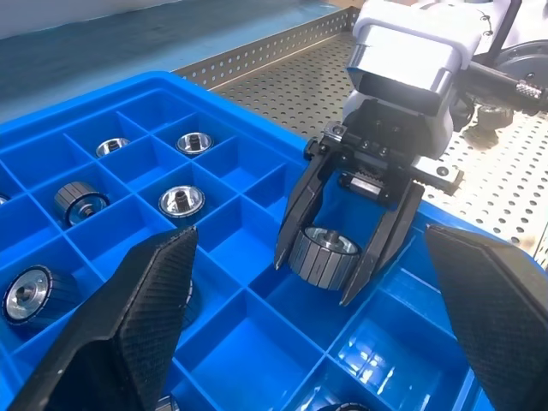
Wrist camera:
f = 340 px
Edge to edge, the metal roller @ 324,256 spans 0.033 m.
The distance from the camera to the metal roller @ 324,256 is 0.173 m.
